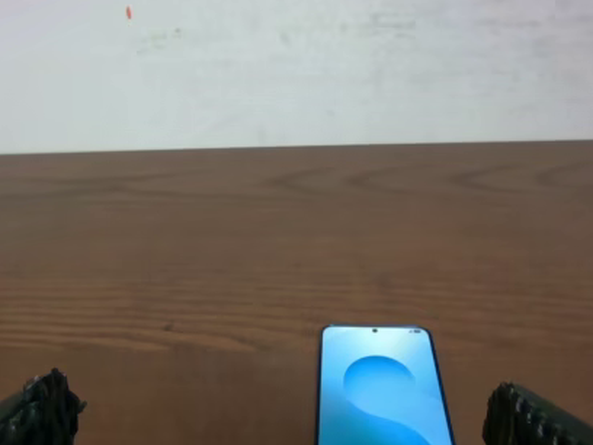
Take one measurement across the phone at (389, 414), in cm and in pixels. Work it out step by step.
Actual size ~ 7.3 cm
Edge pixels: (319, 414), (448, 414)
Size in the image = 448 - 319 = 129 px
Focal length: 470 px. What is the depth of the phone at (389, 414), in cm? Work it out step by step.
Depth = focal length * actual size / size in the image = 470 * 7.3 / 129 = 26.6 cm
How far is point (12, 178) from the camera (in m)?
0.577
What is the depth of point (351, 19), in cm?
53.0
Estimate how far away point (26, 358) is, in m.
0.329
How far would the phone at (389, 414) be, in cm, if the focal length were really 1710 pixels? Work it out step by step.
Depth = focal length * actual size / size in the image = 1710 * 7.3 / 129 = 96.8 cm
